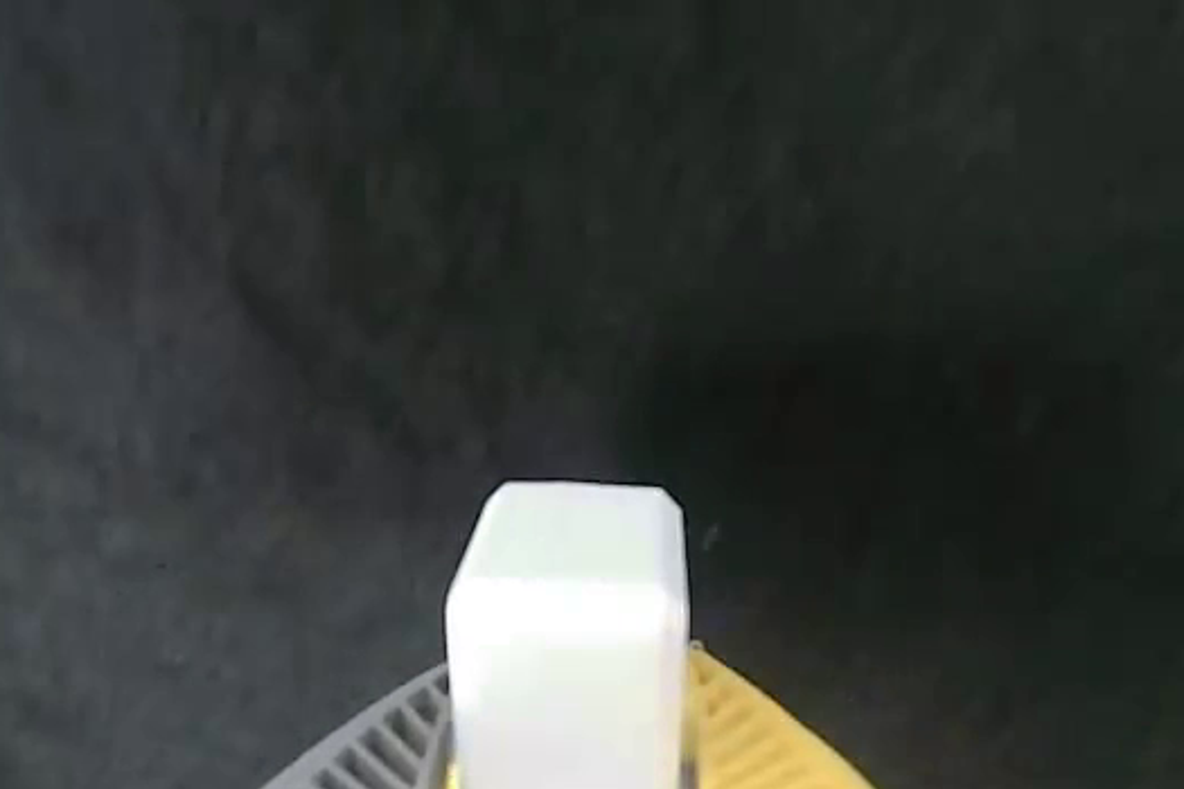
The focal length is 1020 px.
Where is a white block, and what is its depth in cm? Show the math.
Location: (564, 747)
Edge pixels: (452, 742), (684, 742)
Apparent span = 684 − 452 = 232 px
Real span ≈ 2.4 cm
Depth = focal length × real span / apparent span = 1020 × 2.4 / 232 = 10.6 cm
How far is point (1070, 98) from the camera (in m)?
0.11
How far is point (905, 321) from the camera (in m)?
0.12
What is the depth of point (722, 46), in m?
0.12
